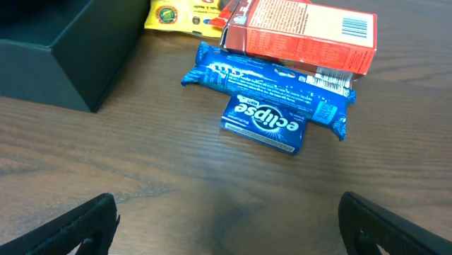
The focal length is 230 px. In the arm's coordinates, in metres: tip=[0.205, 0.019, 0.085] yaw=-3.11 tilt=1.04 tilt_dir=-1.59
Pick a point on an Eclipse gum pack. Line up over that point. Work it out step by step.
Eclipse gum pack: pixel (268, 123)
Spot straight below the gripper: (214, 244)
Gap right in the image ≈ 0.045 m
Gap up in the image ≈ 0.098 m
Image right, in the arm's axes = (cos(yaw), sin(yaw)) = (cos(-3.11), sin(-3.11)) = (-1.000, -0.032)
Image up, in the arm's axes = (-sin(yaw), cos(yaw)) = (0.032, -1.000)
Move = gap right · image right + gap up · image up = 0.045 · (-1.000, -0.032) + 0.098 · (0.032, -1.000) = (-0.042, -0.099) m
New position = tip + move = (0.205, 0.019) + (-0.042, -0.099) = (0.163, -0.080) m
Length of the move = √((-0.042)² + (-0.099)²) = 0.108 m
Lined up already (within 0.02 m)? 0.108 ≥ 0.02, so no
